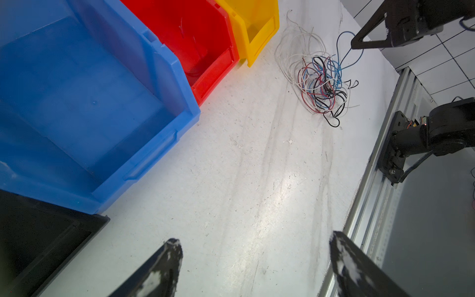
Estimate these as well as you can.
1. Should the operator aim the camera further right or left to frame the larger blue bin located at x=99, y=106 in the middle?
Left
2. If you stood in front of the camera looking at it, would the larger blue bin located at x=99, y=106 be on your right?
Yes
